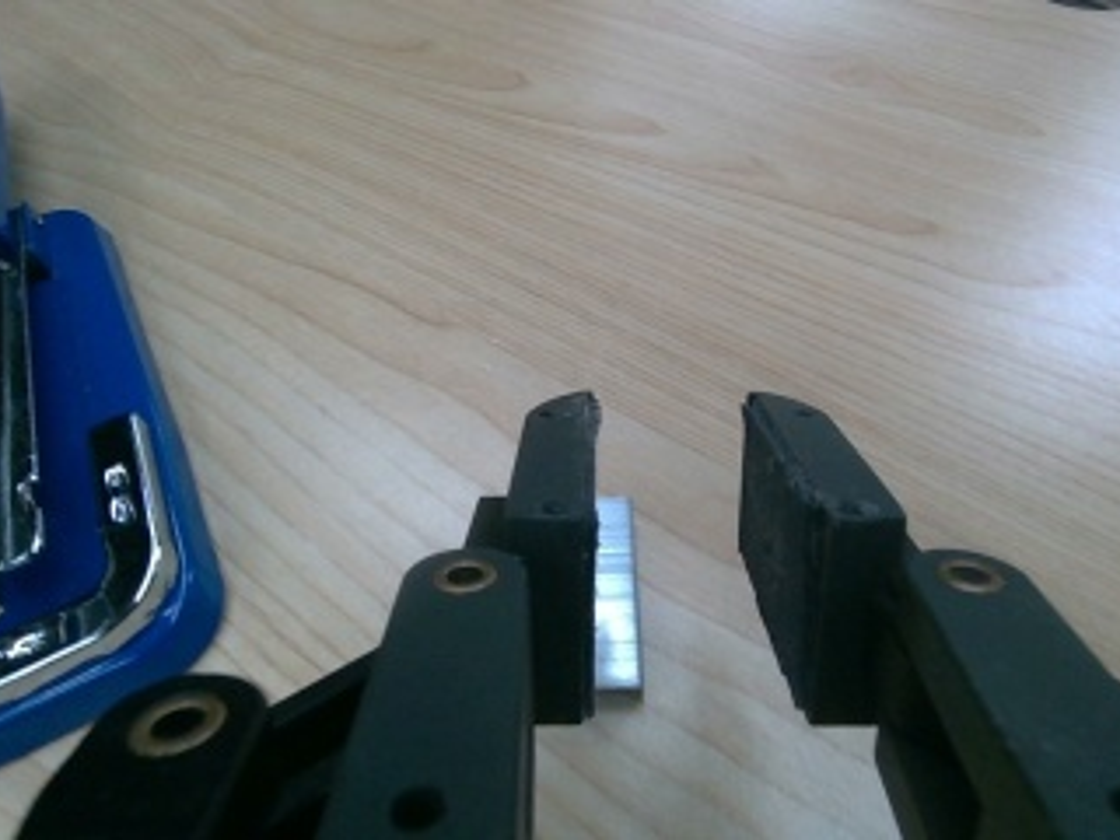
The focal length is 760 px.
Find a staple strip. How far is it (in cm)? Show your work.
Position in the image: (617, 593)
Opposite edges: (619, 498), (619, 691)
Size in the image = 691 − 498 = 193 px
Actual size ≈ 3.5 cm
Depth = focal length × actual size / size in the image = 760 × 3.5 / 193 = 13.8 cm
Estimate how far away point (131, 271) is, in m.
0.20
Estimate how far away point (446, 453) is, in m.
0.16
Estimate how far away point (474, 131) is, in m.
0.23
